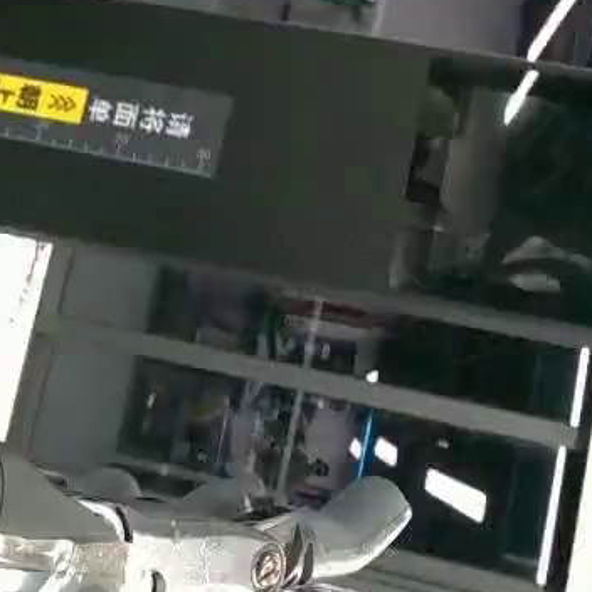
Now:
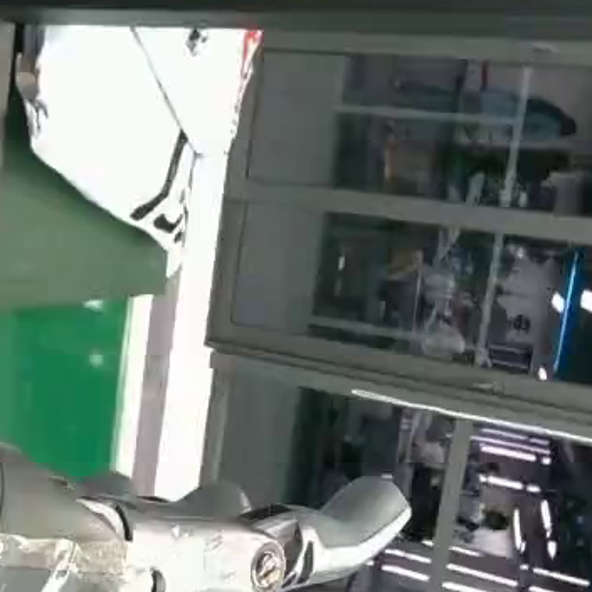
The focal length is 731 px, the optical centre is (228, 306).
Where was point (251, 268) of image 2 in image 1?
[55, 404]
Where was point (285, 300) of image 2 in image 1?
[87, 440]
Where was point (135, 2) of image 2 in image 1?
out of view
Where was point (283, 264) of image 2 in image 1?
[88, 403]
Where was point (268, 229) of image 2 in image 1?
[76, 366]
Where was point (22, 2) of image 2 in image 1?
out of view
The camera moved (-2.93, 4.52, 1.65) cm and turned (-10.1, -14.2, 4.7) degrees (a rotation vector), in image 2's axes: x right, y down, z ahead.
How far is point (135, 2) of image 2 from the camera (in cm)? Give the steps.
Match in image 1: out of view, so can't triangulate
Depth ≈ 38.5 cm
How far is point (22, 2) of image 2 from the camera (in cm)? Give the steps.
Match in image 1: out of view, so can't triangulate
Depth ≈ 41.1 cm
